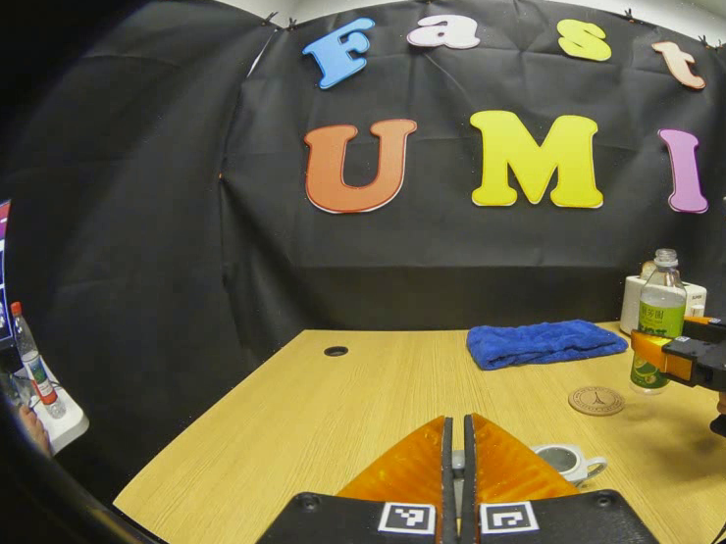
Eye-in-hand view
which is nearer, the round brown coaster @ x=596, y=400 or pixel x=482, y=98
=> The round brown coaster @ x=596, y=400
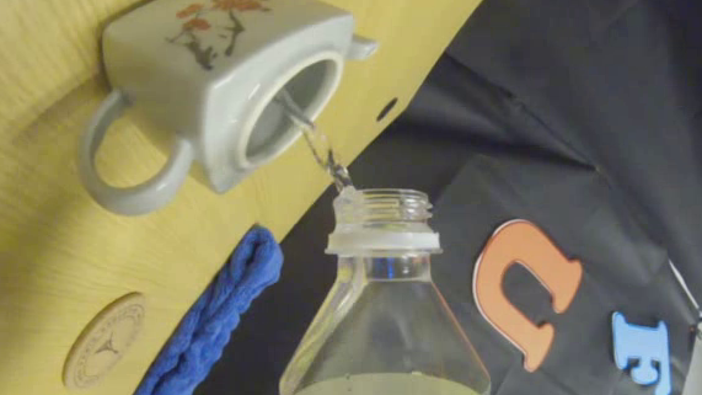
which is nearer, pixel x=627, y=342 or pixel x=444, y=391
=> Pixel x=444, y=391
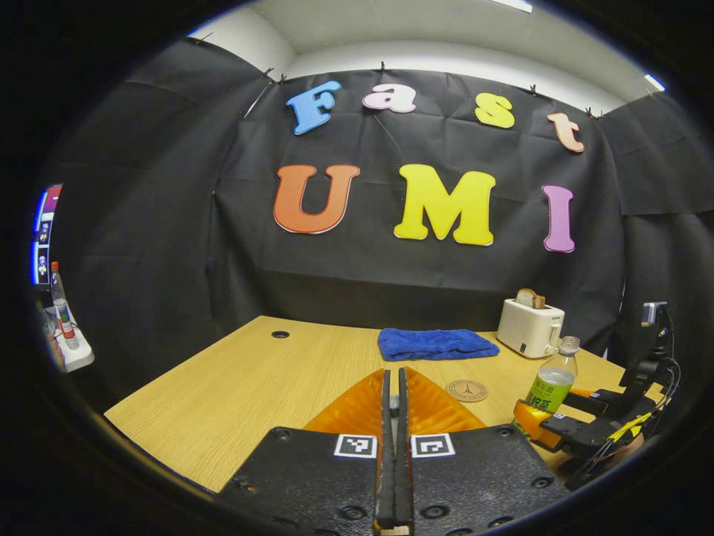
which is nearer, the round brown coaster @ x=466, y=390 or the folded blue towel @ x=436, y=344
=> The round brown coaster
